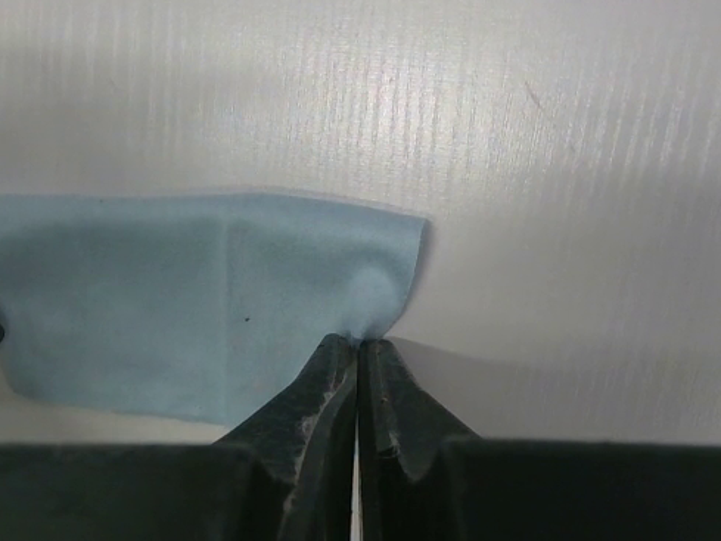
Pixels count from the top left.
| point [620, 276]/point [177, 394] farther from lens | point [177, 394] |
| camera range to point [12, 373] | 7 inches |
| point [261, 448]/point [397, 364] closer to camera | point [261, 448] |
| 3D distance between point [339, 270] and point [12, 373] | 5 inches |
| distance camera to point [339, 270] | 6 inches |
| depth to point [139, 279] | 7 inches |
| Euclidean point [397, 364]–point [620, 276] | 2 inches |
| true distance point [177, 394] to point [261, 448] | 4 inches |
